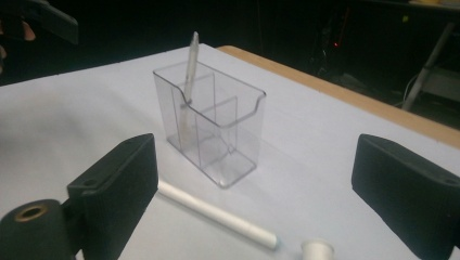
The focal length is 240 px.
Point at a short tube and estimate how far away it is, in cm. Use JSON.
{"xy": [317, 249], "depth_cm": 18.8}
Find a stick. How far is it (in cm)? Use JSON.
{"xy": [217, 213], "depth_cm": 22.7}
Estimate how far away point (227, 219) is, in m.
0.22
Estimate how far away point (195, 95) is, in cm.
29.2
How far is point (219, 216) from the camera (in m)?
0.23
